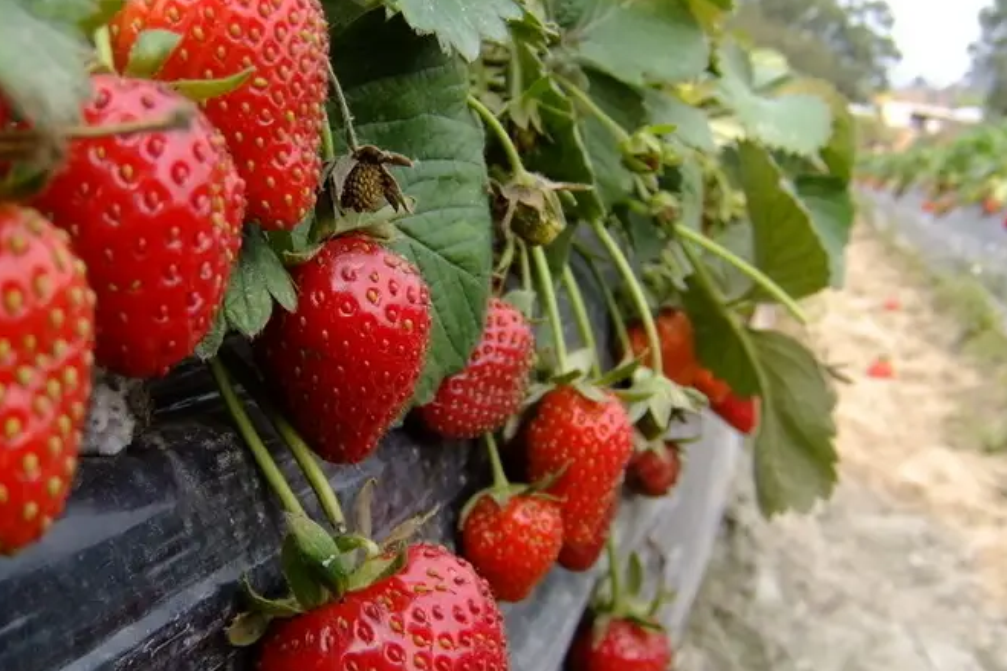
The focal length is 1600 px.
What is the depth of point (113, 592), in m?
0.218
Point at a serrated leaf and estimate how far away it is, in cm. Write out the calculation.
Pixel: (439, 175)
Endpoints: (378, 12), (463, 364)
Span in pixels = sqrt((463 - 378)**2 + (364 - 12)**2) = 362 px
Physical span ~ 6.4 cm
Depth = focal length * physical span / span in pixels = 1600 * 6.4 / 362 = 28.3 cm
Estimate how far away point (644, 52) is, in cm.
40.3
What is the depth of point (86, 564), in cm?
21.4
